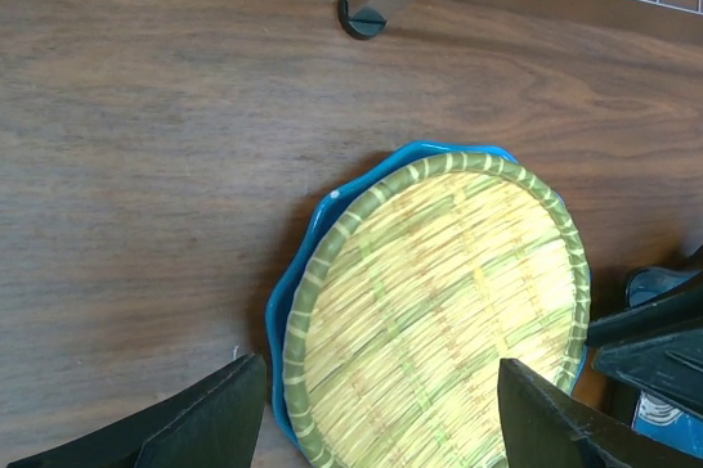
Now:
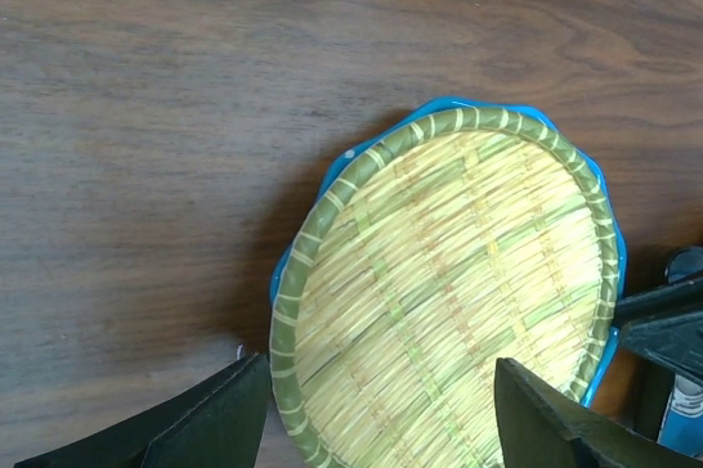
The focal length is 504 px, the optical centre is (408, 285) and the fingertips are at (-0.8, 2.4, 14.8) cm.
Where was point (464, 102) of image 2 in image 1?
[439, 144]
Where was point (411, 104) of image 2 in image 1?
[389, 147]
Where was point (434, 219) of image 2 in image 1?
[426, 247]
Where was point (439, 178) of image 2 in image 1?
[431, 212]
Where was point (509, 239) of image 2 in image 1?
[492, 266]
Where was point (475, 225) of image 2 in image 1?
[463, 253]
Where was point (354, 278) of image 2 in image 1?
[357, 298]
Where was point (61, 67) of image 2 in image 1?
[80, 125]
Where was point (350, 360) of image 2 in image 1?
[351, 371]
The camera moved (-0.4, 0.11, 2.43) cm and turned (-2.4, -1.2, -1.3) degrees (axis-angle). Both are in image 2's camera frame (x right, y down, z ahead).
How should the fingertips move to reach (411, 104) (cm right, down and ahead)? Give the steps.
In image 1: (389, 147)
Lens distortion: small
With the camera's turn undone = (389, 147) rotated by (2.4, 1.2, 1.3) degrees = (403, 124)
Disparity in y = 124 − 104 = 20 px
Pixels from centre = 124 − 285 = -161 px
Depth = (focal length × move down − pixels from centre × move ahead) ÷ disparity = (504 × 0.11 − (-161) × 2.43) ÷ 20 = (55.44 − (-391.23)) ÷ 20 = 446.67 ÷ 20 = 22.3 cm
Right of the camera = (x − centre x) × depth ÷ focal length = (411 − 408) × 22.3 ÷ 504 = 0.1 cm
Down from the camera = (y − centre y) × depth ÷ focal length = (104 − 285) × 22.3 ÷ 504 = -8.0 cm
From the fingertips = (right, down, depth) − fingertips = (0.1, -8.0, 22.3) − (-0.8, 2.4, 14.8) = (0.9, -10.4, 7.5) cm
Between the fingers? no
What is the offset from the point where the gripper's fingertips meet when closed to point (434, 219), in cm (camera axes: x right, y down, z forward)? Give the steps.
In image 1: (426, 247)
Lens distortion: small
With the camera's turn undone = (426, 247) rotated by (2.4, 1.2, 1.3) degrees = (438, 226)
Disparity in y = 226 − 219 = 7 px, too small to triangulate
Depth by eye ≈ 20.2 cm
Right of the camera = (x − centre x) × depth ÷ focal length = (434 − 408) × 20.2 ÷ 504 = 1.0 cm
Down from the camera = (y − centre y) × depth ÷ focal length = (219 − 285) × 20.2 ÷ 504 = -2.6 cm
From the fingertips = (right, down, depth) − fingertips = (1.0, -2.6, 20.2) − (-0.8, 2.4, 14.8) = (1.8, -5.0, 5.4) cm
Between the fingers? no
